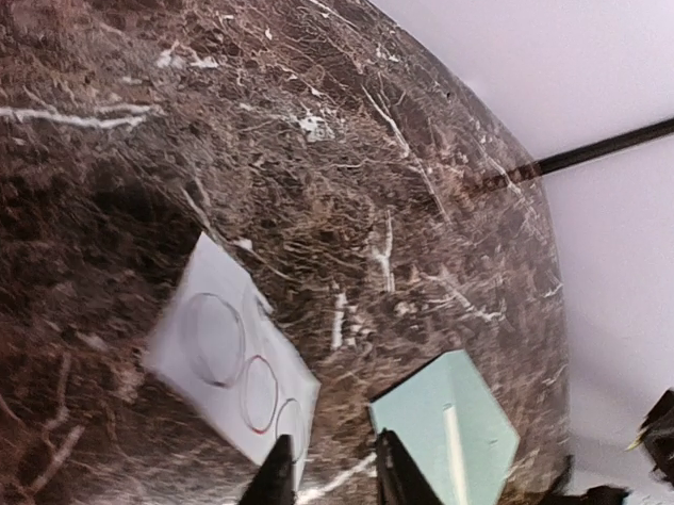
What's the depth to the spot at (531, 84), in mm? 558 millimetres.
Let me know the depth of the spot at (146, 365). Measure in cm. 15.1 centimetres.
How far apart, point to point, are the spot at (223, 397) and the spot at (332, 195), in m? 0.156 metres.
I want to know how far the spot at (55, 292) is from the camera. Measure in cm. 12.9 centimetres.
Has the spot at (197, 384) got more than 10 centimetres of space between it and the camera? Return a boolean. True
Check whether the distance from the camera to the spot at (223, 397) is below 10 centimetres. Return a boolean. False
